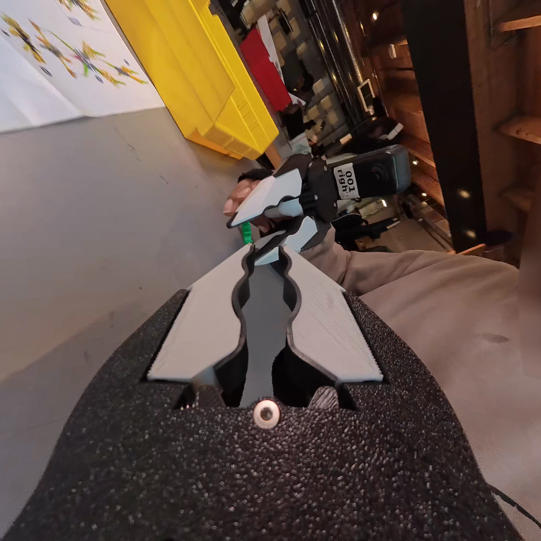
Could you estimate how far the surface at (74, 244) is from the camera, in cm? 14.3 centimeters.
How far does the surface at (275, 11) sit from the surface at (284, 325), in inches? approx 265.9 inches
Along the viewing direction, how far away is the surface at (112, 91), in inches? It's 9.4 inches away.
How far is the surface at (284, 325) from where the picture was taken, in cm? I'd estimate 34.2 centimeters.
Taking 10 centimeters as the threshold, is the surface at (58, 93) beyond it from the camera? yes
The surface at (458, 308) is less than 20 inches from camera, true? yes
